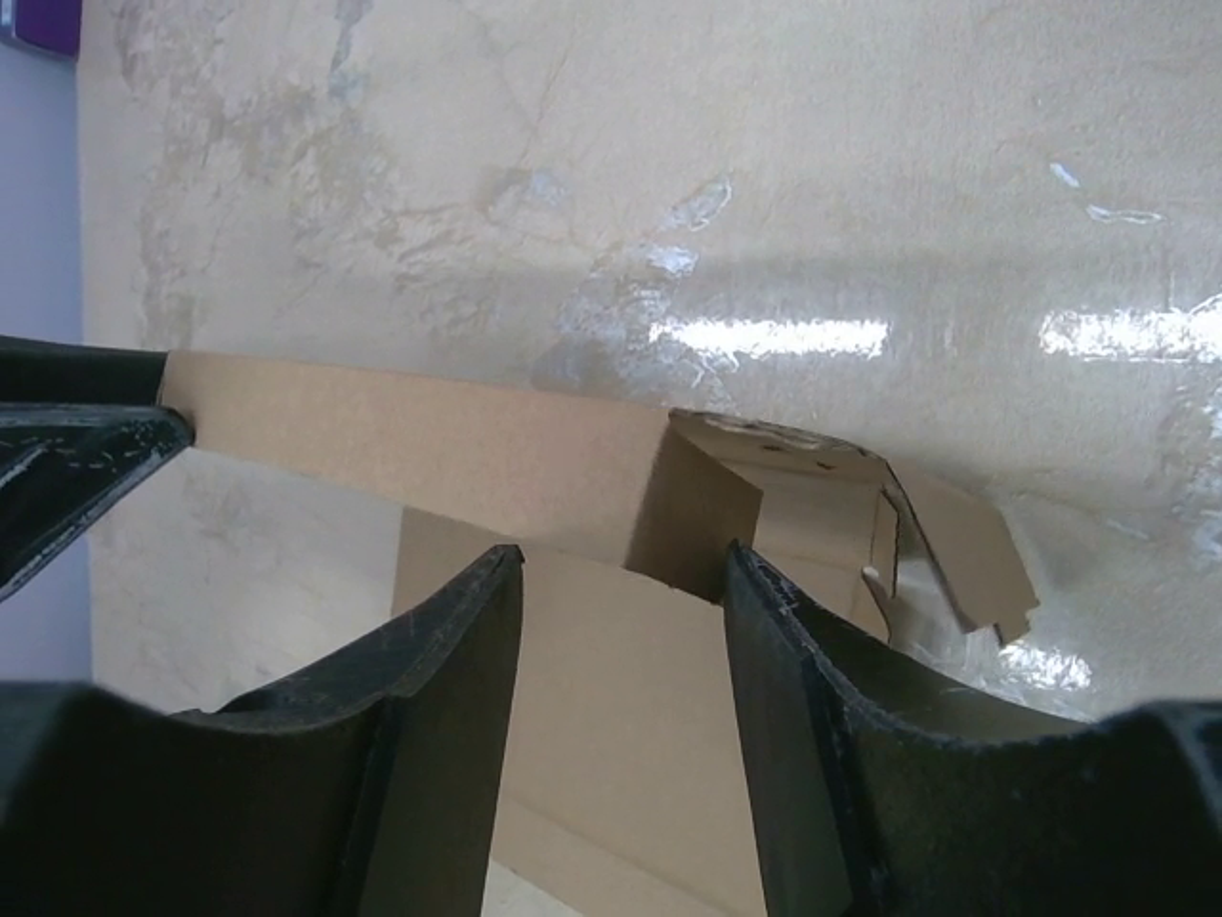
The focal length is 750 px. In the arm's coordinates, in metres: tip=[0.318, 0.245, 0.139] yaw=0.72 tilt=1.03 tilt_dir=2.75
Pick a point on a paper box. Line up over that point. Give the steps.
Paper box: pixel (625, 501)
Going straight down, the gripper lands at: (619, 560)
Error right in the picture ≈ 0.008 m
Error up in the picture ≈ 0.012 m
Picture right, in the arm's axes = (cos(yaw), sin(yaw)) = (cos(0.72), sin(0.72)) = (0.752, 0.659)
Picture up, in the arm's axes = (-sin(yaw), cos(yaw)) = (-0.659, 0.752)
Move = error right × picture right + error up × picture up = 0.008 × (0.752, 0.659) + 0.012 × (-0.659, 0.752) = (-0.002, 0.014) m
New position = tip + move = (0.318, 0.245) + (-0.002, 0.014) = (0.316, 0.259) m
Length of the move = √((-0.002)² + 0.014²) = 0.014 m
Lined up to begin with (within 0.02 m)? 0.014 < 0.02, so yes
